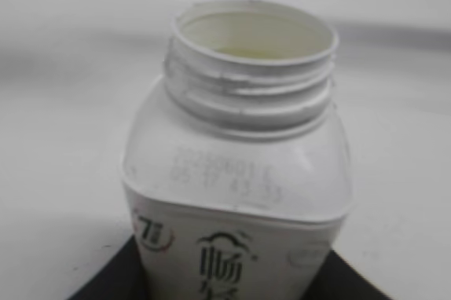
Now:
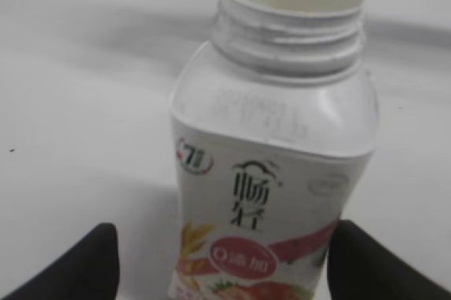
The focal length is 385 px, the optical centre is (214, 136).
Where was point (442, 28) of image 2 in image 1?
[373, 28]
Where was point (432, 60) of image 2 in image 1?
[364, 64]
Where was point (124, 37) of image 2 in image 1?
[39, 68]
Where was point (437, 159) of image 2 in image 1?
[371, 174]
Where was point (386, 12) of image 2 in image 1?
[318, 16]
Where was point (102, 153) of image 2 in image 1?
[4, 214]
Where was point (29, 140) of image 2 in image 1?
out of view
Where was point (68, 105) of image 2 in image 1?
out of view
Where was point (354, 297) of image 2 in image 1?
on the gripper
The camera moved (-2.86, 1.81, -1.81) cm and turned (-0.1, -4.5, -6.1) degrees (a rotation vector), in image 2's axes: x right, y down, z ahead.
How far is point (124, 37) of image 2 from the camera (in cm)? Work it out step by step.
In image 1: (39, 68)
Lens distortion: small
Corrected for the turn = (39, 68) rotated by (0.1, 4.5, 6.1) degrees = (82, 53)
Shift in x = 82 - 124 = -42 px
Pixels from centre = 82 - 214 = -132 px
Depth = (focal length * move right - pixels from centre * move ahead) / shift = (385 * (-2.86) - (-132) * (-1.81)) / (-42) = (-1101.1 - 238.92) / (-42) = -1340.02 / (-42) = 31.9 cm
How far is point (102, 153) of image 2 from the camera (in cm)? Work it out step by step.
In image 1: (4, 214)
Lens distortion: small
Corrected for the turn = (4, 214) rotated by (0.1, 4.5, 6.1) degrees = (35, 190)
Shift in x = 35 - 102 = -67 px
Pixels from centre = 35 - 214 = -179 px
Depth = (focal length * move right - pixels from centre * move ahead) / shift = (385 * (-2.86) - (-179) * (-1.81)) / (-67) = (-1101.1 - 323.99) / (-67) = -1425.09 / (-67) = 21.3 cm
